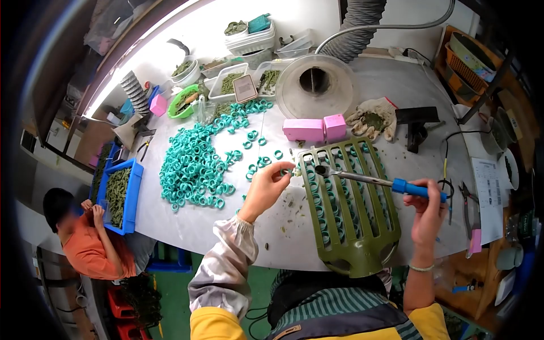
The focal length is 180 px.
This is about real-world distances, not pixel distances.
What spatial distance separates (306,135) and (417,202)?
0.348m

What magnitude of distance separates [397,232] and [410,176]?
17.7 centimetres

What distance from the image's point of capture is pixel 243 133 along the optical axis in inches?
22.50

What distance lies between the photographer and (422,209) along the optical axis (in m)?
0.250

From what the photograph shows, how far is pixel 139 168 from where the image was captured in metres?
0.666

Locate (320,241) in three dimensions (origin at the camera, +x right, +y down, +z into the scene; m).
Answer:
(0.090, 0.142, 0.366)

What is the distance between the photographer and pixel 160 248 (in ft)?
4.508

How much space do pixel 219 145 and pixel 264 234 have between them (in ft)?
1.148

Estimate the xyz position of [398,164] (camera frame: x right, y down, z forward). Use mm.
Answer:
(337, -39, 414)

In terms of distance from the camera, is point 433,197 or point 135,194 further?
point 135,194

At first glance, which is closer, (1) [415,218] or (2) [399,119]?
(1) [415,218]

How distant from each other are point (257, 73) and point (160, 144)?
56.9cm

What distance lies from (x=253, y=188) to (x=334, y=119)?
0.275m

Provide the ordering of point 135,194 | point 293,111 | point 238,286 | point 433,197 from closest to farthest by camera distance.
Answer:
1. point 433,197
2. point 238,286
3. point 293,111
4. point 135,194

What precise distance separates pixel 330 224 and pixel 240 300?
0.836 feet

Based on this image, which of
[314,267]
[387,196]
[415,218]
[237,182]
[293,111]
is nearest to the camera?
[415,218]

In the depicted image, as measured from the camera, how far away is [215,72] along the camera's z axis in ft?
2.435

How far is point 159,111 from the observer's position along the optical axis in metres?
0.753

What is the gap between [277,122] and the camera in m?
0.543

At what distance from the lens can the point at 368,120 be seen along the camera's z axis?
1.531 feet

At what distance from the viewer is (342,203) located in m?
0.383

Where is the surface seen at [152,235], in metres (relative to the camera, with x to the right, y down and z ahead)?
(-0.519, 0.231, 0.540)

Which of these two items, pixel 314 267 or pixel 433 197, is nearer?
pixel 433 197
